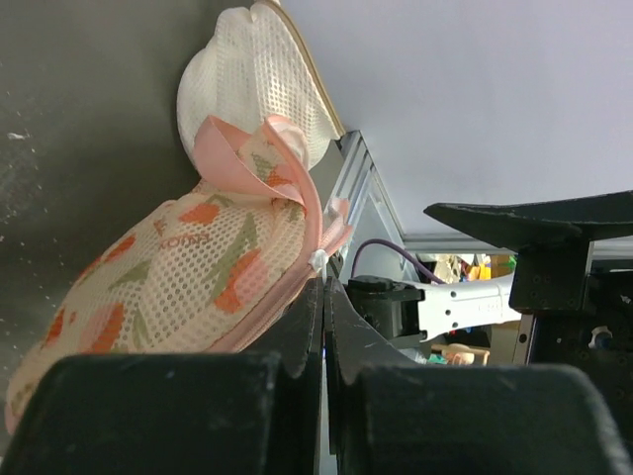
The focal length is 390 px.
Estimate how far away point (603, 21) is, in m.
0.420
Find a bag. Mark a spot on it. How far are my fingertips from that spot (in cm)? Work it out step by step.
Where the fingertips would meet: pixel (324, 288), depth: about 14.9 cm
Bag: pixel (253, 73), depth: about 31.8 cm
Ahead = object depth - fingertip depth = 31.8 - 14.9 = 16.9 cm
Right of the fingertips: about -5.7 cm
Down from the fingertips: about -15.5 cm
Straight-line distance = sqrt(ahead^2 + right^2 + down^2) = sqrt(16.9^2 + (-5.7)^2 + (-15.5)^2) = 23.6 cm
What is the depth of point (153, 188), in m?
0.332
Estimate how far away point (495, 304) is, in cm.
45.7
